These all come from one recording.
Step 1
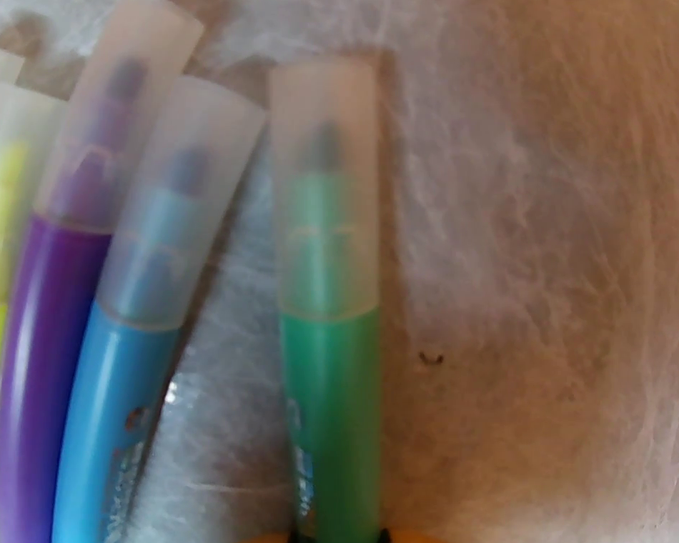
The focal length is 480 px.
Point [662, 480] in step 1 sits 9.4 centimetres from the camera.
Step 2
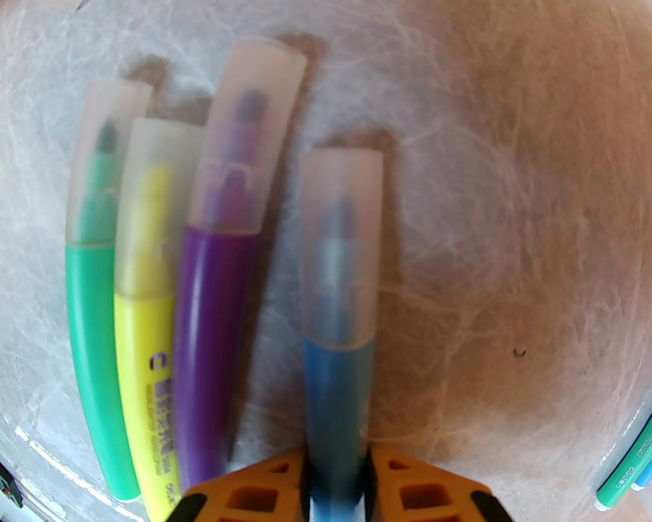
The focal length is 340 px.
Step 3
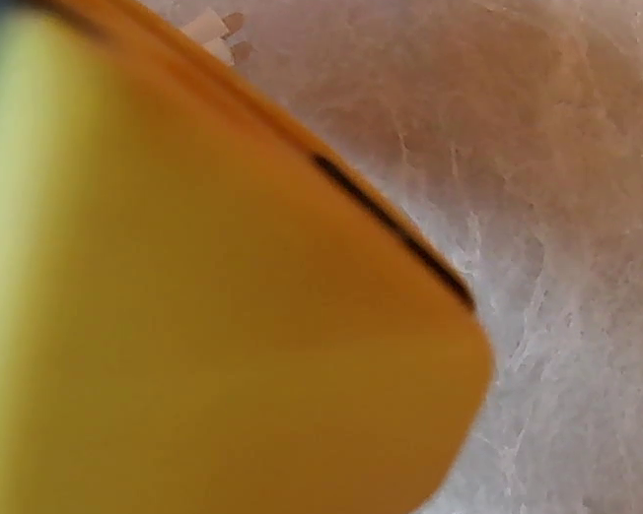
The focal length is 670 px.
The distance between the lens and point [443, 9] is 27.2 centimetres.
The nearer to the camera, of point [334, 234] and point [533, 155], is point [334, 234].
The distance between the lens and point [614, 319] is 19.5 centimetres.
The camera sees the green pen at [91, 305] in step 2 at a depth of 6.2 centimetres.
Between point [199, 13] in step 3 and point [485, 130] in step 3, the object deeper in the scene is point [199, 13] in step 3.
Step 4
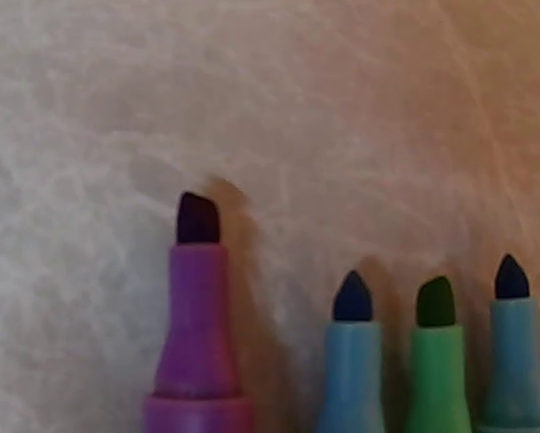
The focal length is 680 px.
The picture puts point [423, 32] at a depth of 11.0 centimetres.
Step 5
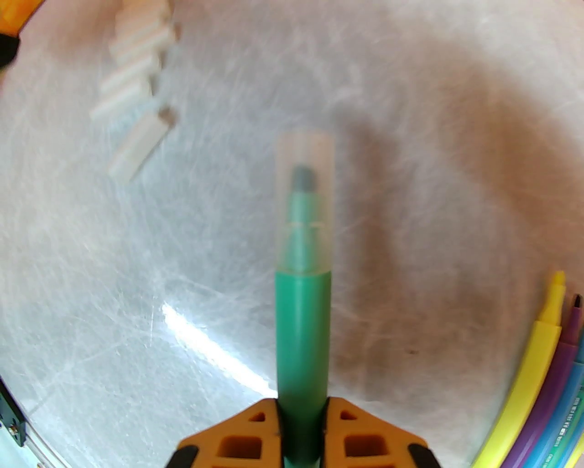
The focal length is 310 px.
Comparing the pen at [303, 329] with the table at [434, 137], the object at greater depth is the table.
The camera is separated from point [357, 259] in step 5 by 12.3 centimetres.
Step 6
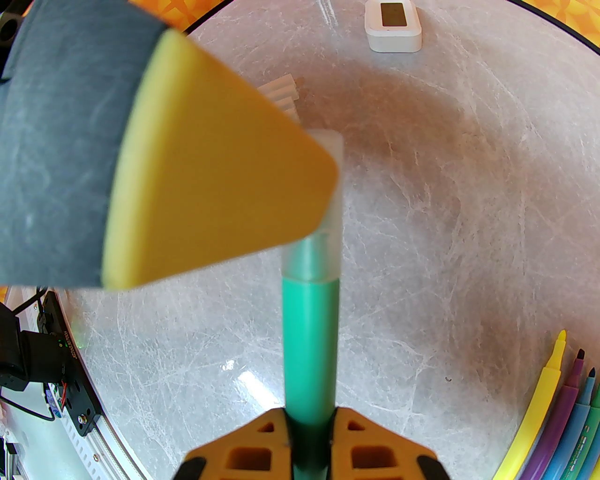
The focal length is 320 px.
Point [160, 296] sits 25.5 centimetres from the camera.
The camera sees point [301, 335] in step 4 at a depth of 9.8 centimetres.
